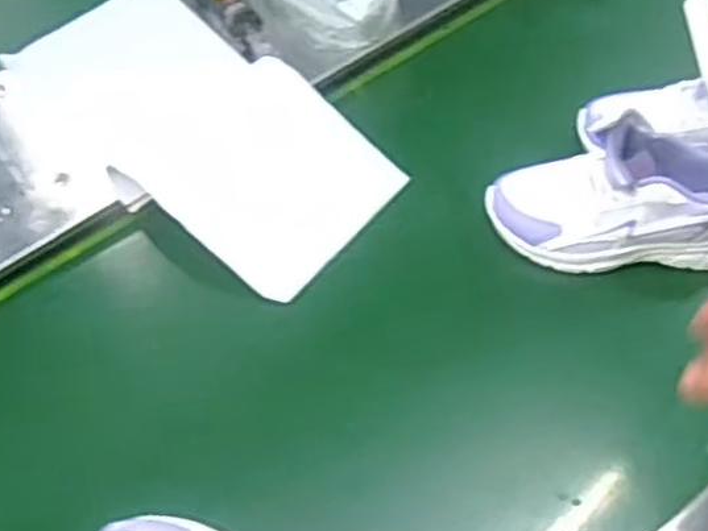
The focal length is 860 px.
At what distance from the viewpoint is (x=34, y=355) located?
0.855 m

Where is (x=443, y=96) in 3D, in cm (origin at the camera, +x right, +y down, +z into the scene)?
(9.8, -17.7, 91.6)

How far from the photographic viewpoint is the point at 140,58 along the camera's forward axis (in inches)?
39.40

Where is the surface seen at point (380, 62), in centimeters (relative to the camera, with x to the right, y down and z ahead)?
(3.2, -21.2, 92.7)

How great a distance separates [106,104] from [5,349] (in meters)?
0.285

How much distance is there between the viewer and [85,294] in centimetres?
84.3

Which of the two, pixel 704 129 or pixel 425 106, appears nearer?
pixel 704 129

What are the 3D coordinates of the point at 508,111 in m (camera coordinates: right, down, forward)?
(0.166, -0.163, 0.908)

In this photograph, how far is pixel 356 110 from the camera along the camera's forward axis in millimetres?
901

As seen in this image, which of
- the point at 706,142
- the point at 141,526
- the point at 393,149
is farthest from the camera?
the point at 393,149

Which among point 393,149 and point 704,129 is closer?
point 704,129

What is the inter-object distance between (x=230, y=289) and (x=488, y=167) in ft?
0.925

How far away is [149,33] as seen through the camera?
100.4 cm

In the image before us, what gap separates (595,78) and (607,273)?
0.845 ft

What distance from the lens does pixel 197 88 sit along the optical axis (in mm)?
988

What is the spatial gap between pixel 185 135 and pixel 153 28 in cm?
13.4

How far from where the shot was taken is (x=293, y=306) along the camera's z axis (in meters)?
0.811

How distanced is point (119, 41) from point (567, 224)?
21.49 inches

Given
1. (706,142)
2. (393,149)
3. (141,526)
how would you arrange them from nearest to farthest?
(141,526)
(706,142)
(393,149)

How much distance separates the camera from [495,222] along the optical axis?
0.785 metres

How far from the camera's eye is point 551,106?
0.909 metres
